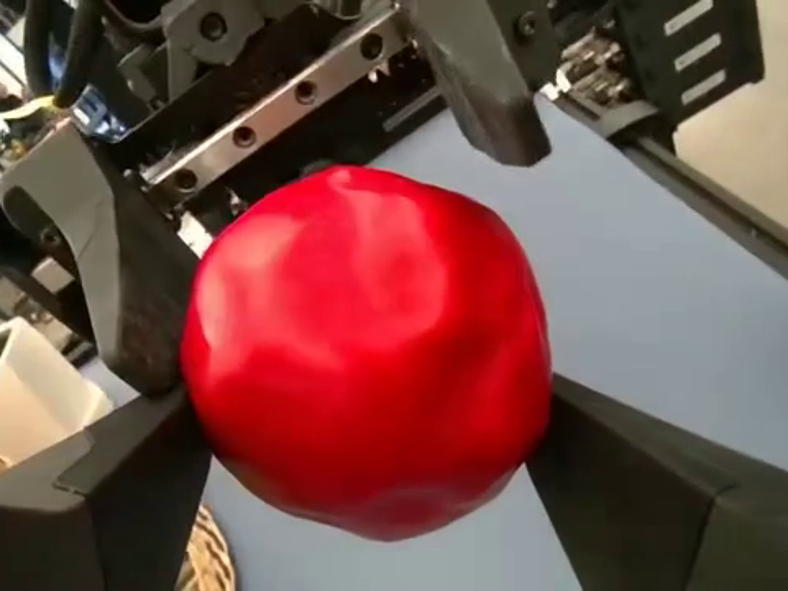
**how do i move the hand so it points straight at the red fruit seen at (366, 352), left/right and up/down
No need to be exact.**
4 millimetres to the left and 23 millimetres up, then it's aligned.

